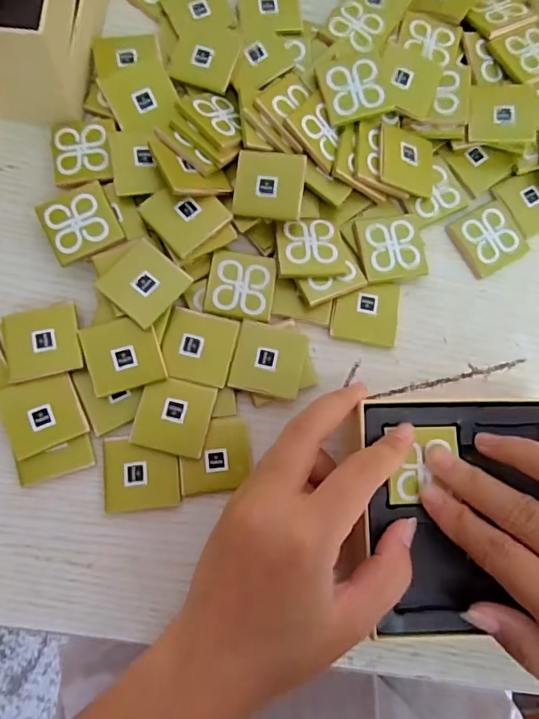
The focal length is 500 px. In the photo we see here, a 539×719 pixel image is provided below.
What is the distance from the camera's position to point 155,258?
0.259m

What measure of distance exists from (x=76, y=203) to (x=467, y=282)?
0.714 ft

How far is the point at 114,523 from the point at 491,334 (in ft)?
0.740

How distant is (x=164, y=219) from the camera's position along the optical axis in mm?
261

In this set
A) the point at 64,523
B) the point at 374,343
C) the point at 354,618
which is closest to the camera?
the point at 354,618

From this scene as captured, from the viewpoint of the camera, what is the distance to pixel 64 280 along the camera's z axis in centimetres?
26.9

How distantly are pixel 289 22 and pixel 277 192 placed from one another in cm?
11.2

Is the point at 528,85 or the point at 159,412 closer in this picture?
the point at 159,412

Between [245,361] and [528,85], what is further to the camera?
[528,85]

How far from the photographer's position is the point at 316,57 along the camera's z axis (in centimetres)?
29.0

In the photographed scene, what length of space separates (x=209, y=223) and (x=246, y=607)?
18.3 cm

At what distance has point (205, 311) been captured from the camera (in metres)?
0.264

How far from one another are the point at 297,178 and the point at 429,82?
0.328 feet

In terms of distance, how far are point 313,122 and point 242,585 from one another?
9.24 inches

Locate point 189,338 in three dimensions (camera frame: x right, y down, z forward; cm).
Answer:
(-4.1, -1.1, 25.9)

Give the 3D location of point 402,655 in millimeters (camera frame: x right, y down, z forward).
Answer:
(66, 147, 251)

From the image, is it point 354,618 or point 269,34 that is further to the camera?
point 269,34

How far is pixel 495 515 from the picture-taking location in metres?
0.216

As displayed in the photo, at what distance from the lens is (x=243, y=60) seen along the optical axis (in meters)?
0.284

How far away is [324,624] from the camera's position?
19.9cm

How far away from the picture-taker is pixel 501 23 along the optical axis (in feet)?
0.986

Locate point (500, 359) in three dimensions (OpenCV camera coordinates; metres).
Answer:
(0.129, 0.000, 0.283)

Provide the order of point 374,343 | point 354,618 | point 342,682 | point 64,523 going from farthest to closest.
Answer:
point 342,682
point 374,343
point 64,523
point 354,618
